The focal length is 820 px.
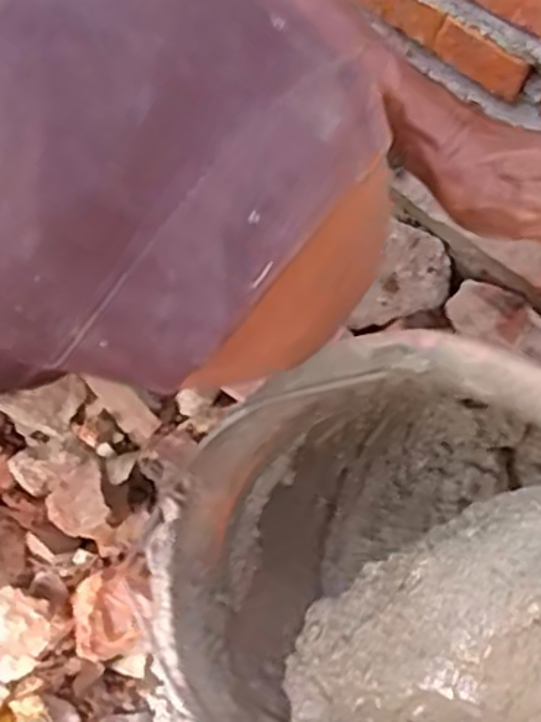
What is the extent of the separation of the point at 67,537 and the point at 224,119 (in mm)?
471

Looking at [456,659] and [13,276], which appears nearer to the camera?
[13,276]

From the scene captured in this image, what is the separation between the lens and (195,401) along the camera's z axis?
23.08 inches

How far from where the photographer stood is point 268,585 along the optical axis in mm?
468

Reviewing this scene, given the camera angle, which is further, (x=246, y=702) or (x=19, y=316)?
(x=246, y=702)

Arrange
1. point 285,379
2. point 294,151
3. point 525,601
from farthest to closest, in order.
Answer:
point 285,379, point 525,601, point 294,151

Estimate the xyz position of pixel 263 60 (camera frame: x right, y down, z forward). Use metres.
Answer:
(-0.001, -0.059, 0.158)

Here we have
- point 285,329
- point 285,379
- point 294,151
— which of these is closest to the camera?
point 294,151

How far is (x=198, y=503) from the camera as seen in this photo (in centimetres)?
42.1

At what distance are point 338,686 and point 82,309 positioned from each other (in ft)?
0.656

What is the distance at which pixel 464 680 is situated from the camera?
10.93 inches

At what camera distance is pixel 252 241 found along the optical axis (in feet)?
0.506

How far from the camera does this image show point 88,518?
55.9 cm

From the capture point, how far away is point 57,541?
1.902 ft

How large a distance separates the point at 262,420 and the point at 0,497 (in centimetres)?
26.8

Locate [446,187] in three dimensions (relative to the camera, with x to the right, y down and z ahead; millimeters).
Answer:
(82, -81, 370)

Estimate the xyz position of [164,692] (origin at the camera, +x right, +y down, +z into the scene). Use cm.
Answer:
(-6.4, 20.8, 55.9)

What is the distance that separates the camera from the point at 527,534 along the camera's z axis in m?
0.280

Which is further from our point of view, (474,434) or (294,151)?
(474,434)

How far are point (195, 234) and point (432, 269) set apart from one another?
0.428 metres

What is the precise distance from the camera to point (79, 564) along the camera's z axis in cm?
58.5

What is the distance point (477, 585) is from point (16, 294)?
0.185 metres

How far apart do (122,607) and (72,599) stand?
0.039 meters
